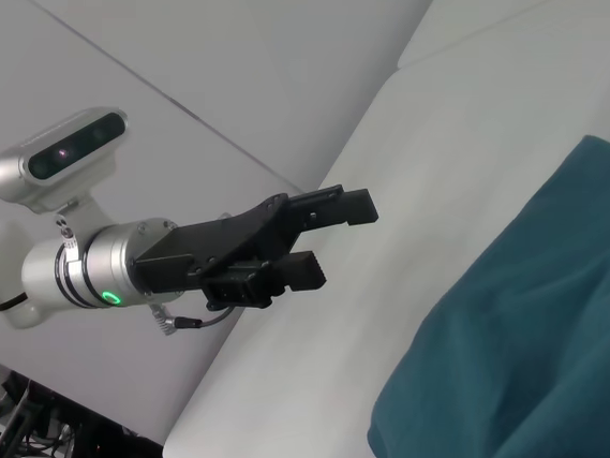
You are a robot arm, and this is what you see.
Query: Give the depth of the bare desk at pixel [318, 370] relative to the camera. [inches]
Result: around 22.5 inches
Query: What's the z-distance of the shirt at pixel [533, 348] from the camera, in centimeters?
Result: around 35.3 centimeters
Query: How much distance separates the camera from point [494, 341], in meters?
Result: around 0.378 meters
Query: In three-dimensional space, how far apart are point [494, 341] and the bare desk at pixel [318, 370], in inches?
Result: around 8.9 inches
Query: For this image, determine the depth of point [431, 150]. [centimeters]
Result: around 63.8 centimeters
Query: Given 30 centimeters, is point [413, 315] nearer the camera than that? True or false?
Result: false
